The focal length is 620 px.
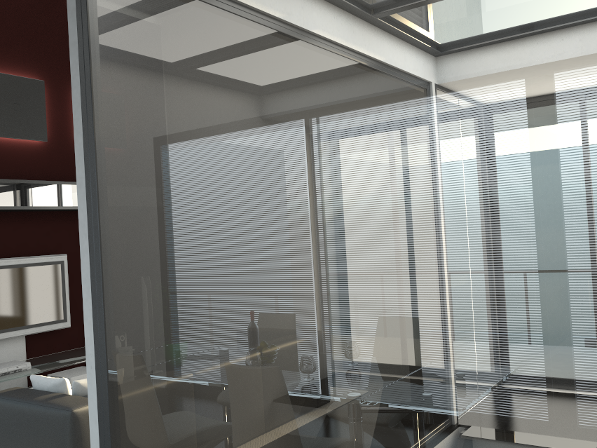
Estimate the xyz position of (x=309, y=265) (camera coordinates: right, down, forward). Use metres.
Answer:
(0.03, 0.11, 1.67)

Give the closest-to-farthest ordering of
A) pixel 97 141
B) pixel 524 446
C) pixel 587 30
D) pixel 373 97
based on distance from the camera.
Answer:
pixel 587 30 < pixel 524 446 < pixel 373 97 < pixel 97 141

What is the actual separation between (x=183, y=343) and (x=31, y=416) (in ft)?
7.40

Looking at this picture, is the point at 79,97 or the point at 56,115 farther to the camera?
the point at 56,115

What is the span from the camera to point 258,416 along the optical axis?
1778mm

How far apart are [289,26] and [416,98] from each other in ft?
1.43

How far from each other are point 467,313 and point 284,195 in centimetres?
58

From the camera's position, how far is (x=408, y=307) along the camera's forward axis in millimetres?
1506

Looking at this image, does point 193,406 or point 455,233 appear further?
point 193,406

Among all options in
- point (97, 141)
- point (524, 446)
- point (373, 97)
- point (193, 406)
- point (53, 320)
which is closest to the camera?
point (524, 446)

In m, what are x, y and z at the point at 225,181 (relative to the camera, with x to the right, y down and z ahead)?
(-0.22, -0.12, 1.83)

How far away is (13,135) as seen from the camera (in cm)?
651

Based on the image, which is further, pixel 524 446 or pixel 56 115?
pixel 56 115

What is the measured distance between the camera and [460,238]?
143 cm

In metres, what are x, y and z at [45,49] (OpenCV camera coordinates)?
(-2.84, -1.96, 6.94)

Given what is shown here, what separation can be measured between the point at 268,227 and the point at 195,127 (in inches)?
16.1

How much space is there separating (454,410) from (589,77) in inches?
31.0

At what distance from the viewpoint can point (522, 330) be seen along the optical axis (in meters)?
1.36

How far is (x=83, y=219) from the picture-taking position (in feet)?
7.22

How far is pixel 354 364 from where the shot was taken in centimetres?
160

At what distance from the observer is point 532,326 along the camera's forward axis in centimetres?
134

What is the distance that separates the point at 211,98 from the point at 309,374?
85 centimetres

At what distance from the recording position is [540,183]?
1.33 meters
